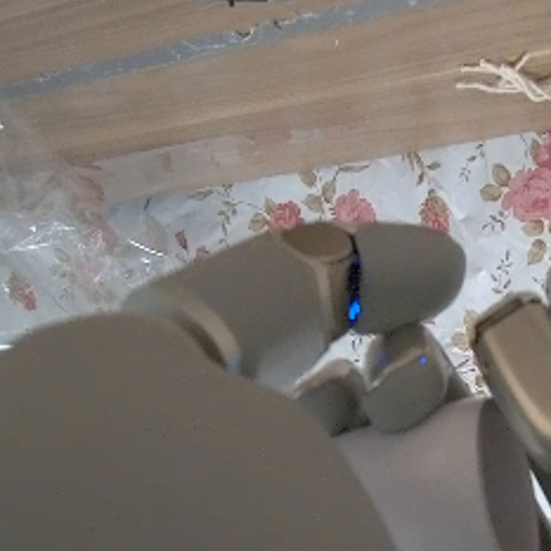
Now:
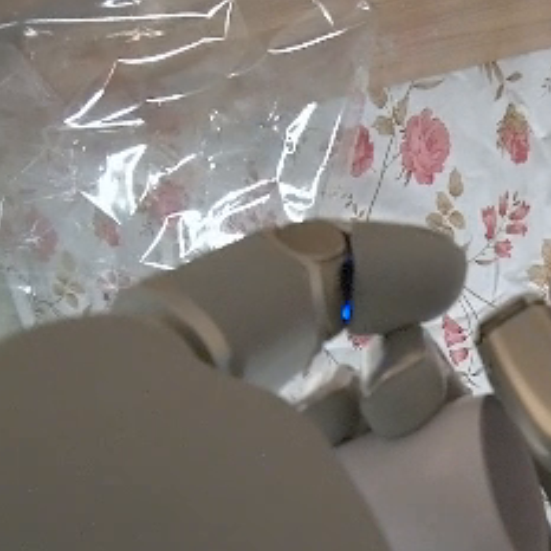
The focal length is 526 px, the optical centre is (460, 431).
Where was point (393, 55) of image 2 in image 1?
[323, 143]
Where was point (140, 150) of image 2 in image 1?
[63, 217]
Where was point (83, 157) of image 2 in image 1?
[0, 222]
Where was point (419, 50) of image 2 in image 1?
[345, 141]
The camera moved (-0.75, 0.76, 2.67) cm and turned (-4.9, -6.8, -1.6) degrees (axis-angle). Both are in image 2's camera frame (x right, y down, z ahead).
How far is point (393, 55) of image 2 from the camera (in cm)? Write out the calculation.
Same point in image 1: (323, 143)
Lens distortion: small, but non-square pixels can throw off triangulation
Estimated depth ~ 47.4 cm
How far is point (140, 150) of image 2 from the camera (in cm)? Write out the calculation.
Same point in image 1: (63, 217)
Lens distortion: small, but non-square pixels can throw off triangulation
Estimated depth ~ 66.6 cm
